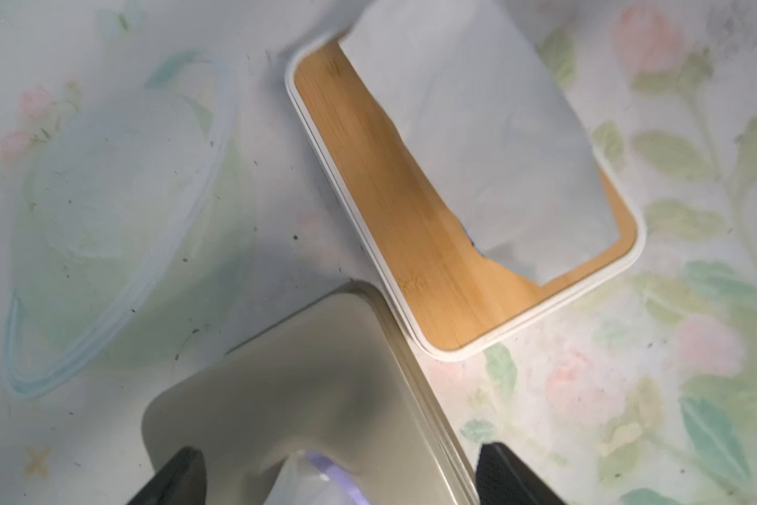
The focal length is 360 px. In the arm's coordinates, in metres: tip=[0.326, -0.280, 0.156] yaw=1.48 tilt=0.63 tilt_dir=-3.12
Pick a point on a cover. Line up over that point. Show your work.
Cover: at (285, 375)
Where the gripper would land: (351, 408)
Error right in the picture ≈ -0.026 m
Error up in the picture ≈ 0.012 m
Picture right, in the arm's axes = (cos(yaw), sin(yaw)) = (cos(1.48), sin(1.48)) = (0.091, 0.996)
Picture up, in the arm's axes = (-sin(yaw), cos(yaw)) = (-0.996, 0.091)
Move = error right × picture right + error up × picture up = -0.026 × (0.091, 0.996) + 0.012 × (-0.996, 0.091) = (-0.014, -0.025) m
Goal = tip + move = (0.326, -0.280) + (-0.014, -0.025) = (0.312, -0.305) m
Distance to move = √((-0.014)² + (-0.025)²) = 0.029 m
Already lined up (within 0.02 m)? 0.029 ≥ 0.02, so no
